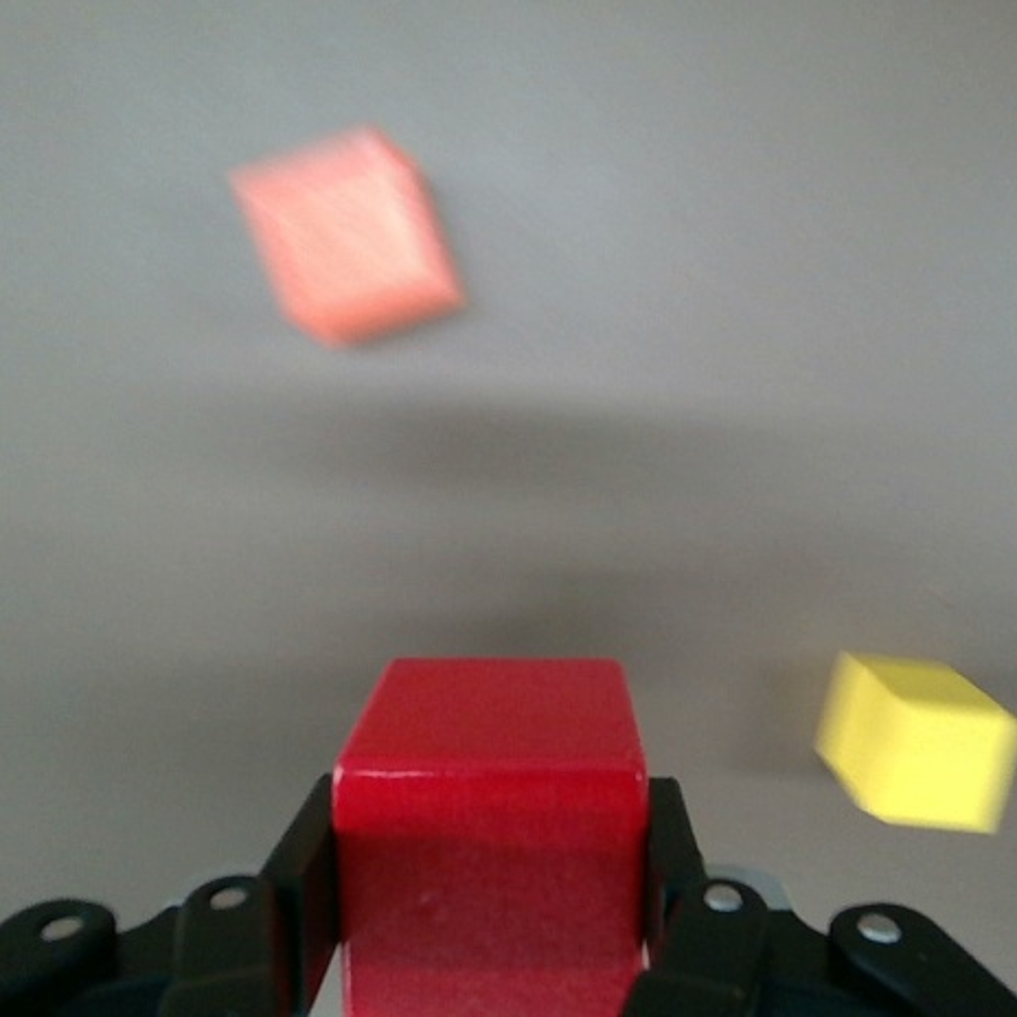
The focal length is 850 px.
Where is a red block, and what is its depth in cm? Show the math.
Position in the image: (487, 774)
Edges: (338, 838), (643, 838)
Size in pixels = 643 − 338 = 305 px
Physical size ≈ 4.9 cm
Depth = focal length × physical size / size in pixels = 850 × 4.9 / 305 = 13.7 cm
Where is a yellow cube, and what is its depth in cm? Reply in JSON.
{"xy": [921, 748], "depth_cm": 33.0}
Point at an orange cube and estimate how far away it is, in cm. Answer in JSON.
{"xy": [347, 233], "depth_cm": 26.7}
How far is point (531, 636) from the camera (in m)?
0.353
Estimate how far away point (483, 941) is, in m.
0.139
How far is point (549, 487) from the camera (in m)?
0.337
